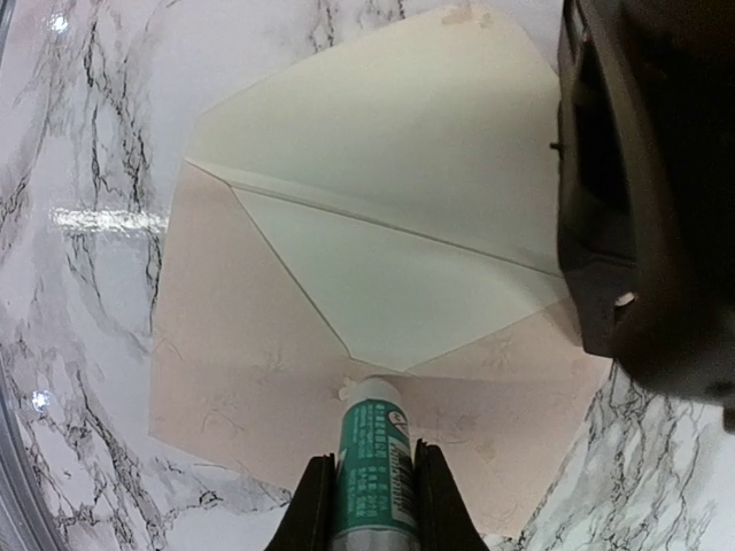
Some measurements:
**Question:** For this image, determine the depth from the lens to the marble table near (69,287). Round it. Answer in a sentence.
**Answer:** The camera is 5 in from the marble table near (69,287).

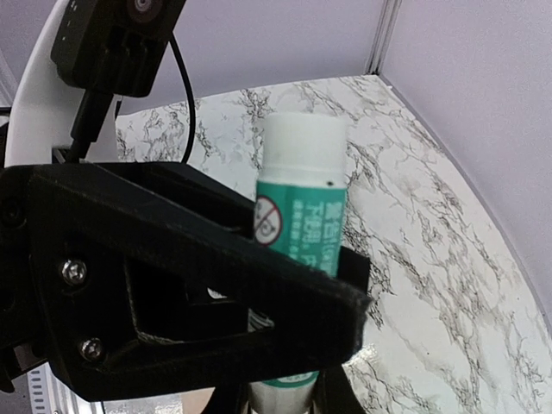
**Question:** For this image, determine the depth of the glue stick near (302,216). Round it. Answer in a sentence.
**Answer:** The camera is 2 in from the glue stick near (302,216).

